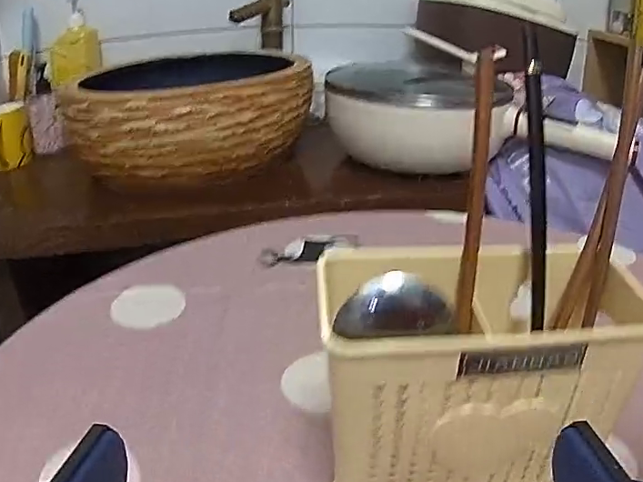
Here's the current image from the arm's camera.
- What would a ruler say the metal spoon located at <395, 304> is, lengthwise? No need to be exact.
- 0.04 meters
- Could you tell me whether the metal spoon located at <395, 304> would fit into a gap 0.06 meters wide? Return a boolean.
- true
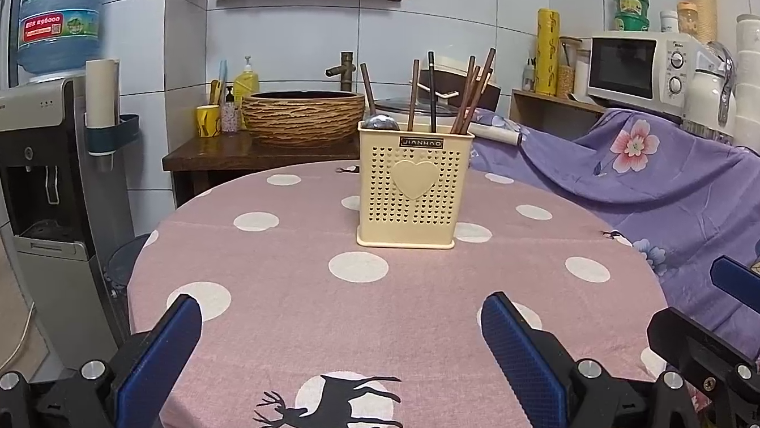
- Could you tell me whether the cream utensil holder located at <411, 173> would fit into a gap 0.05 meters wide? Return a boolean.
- false
